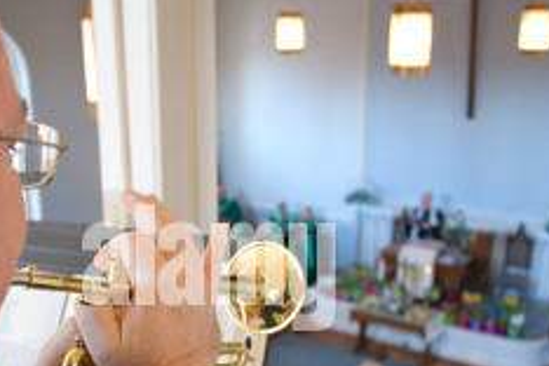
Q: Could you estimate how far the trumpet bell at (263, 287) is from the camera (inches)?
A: 41.4 inches.
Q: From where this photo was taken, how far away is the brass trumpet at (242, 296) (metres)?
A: 1.047 metres.
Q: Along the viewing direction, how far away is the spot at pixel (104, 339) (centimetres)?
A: 90.0 centimetres.
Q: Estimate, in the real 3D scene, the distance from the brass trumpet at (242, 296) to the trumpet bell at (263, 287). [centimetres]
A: 2.7 centimetres.
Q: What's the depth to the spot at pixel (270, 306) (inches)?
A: 41.7 inches.
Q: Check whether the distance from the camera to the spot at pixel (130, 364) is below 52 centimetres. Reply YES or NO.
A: NO.
